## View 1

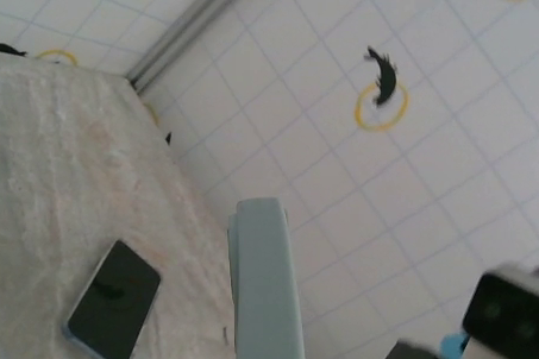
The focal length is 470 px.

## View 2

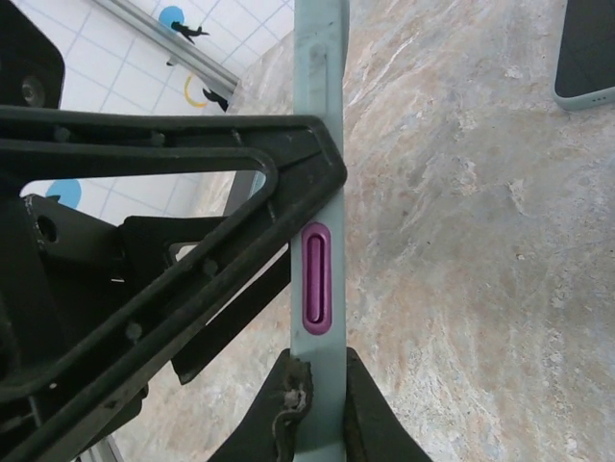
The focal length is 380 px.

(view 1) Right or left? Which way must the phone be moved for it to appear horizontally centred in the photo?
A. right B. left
A.
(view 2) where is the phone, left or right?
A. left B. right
B.
